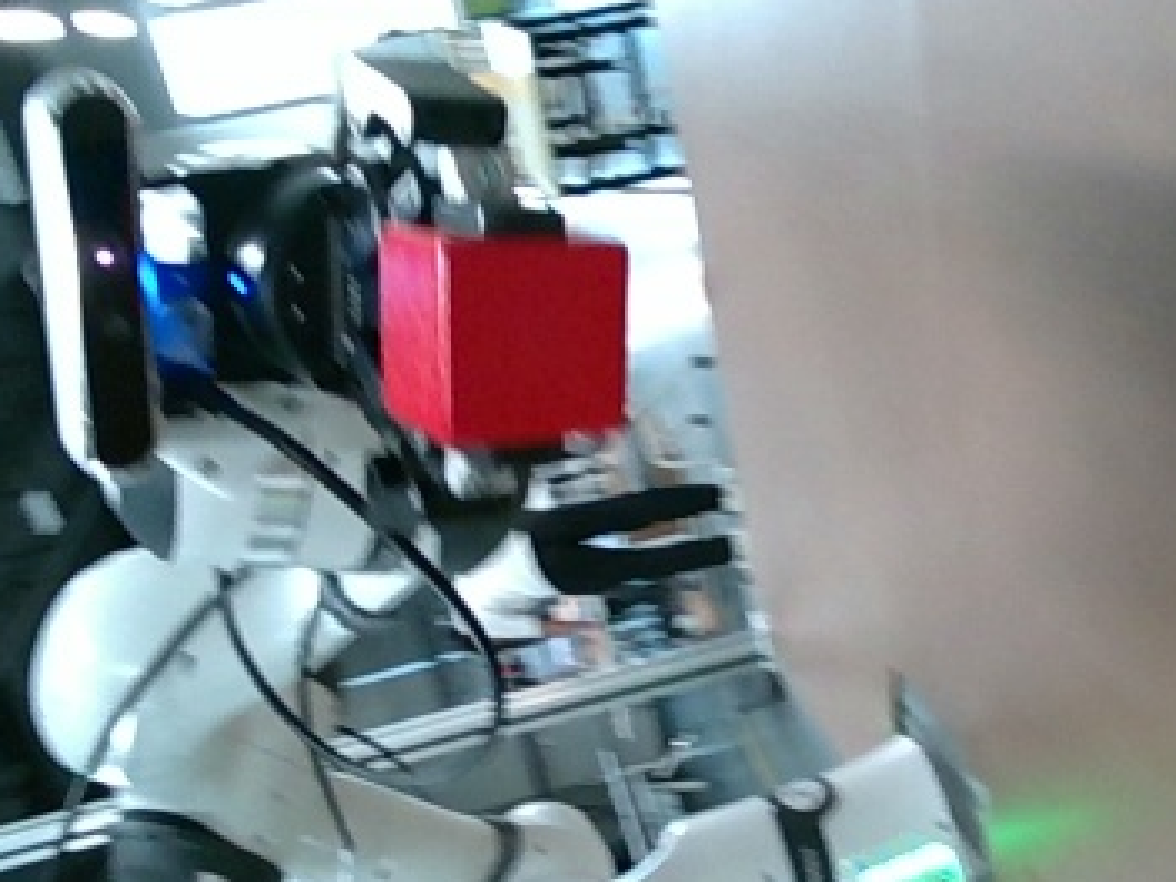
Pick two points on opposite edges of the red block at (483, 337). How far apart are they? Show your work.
Real size ~ 6.4 cm
Opposite edges: (382, 337), (623, 337)
Size in pixels = 623 - 382 = 241 px
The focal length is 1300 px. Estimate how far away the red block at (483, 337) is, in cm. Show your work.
Depth = focal length * real size / size in pixels = 1300 * 6.4 / 241 = 34.5 cm
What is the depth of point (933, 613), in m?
1.02
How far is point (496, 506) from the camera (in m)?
0.44
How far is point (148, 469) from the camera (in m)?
0.41
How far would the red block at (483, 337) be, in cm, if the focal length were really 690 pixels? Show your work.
Depth = focal length * real size / size in pixels = 690 * 6.4 / 241 = 18.3 cm
